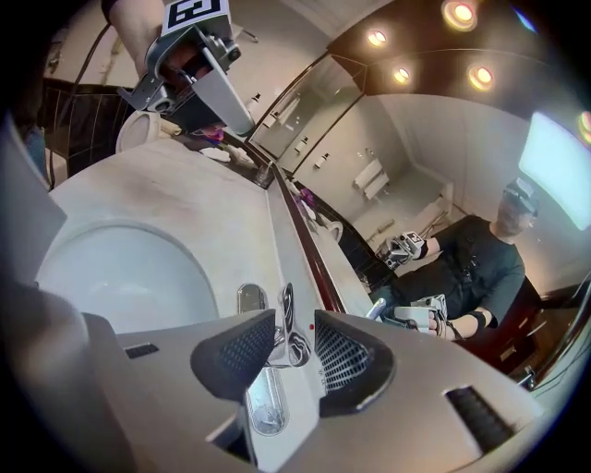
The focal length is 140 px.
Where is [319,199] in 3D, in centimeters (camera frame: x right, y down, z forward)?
(27.0, -45.7, 155.9)

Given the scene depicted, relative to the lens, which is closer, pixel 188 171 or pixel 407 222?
pixel 188 171

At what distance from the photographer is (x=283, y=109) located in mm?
935

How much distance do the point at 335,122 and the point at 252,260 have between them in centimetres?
139.7

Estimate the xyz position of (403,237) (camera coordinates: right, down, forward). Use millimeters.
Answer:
(406, -3, 454)

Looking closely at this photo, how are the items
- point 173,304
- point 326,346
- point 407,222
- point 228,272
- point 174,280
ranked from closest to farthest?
point 326,346
point 173,304
point 174,280
point 228,272
point 407,222

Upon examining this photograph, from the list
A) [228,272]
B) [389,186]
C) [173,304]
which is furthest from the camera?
[389,186]

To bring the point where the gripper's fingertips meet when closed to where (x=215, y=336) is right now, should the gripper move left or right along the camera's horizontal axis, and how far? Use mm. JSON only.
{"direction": "left", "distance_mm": 31}

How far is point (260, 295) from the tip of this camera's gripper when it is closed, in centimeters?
19.9

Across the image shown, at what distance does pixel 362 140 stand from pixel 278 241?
4.701 feet

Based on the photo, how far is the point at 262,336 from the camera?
0.269 ft

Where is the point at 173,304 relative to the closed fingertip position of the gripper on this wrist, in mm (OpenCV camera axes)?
(-188, 51, 58)

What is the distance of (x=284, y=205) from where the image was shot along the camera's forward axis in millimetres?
518

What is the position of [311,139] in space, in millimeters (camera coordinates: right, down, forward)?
(140, -923, 1122)

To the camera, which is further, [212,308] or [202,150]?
[202,150]

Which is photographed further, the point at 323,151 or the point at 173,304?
the point at 323,151

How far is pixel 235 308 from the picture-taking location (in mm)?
228

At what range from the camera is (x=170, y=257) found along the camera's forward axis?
20.8 cm

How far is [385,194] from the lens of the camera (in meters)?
1.615

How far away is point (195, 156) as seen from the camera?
0.493 m

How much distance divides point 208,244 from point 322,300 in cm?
26.9

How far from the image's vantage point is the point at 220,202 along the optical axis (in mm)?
413

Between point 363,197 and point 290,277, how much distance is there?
65.10 inches

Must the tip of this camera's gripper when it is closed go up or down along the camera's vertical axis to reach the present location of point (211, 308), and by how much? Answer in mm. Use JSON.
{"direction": "down", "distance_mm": 67}

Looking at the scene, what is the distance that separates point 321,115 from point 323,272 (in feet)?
4.548

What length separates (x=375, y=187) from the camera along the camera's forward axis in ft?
4.837

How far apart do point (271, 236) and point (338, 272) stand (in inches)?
16.17
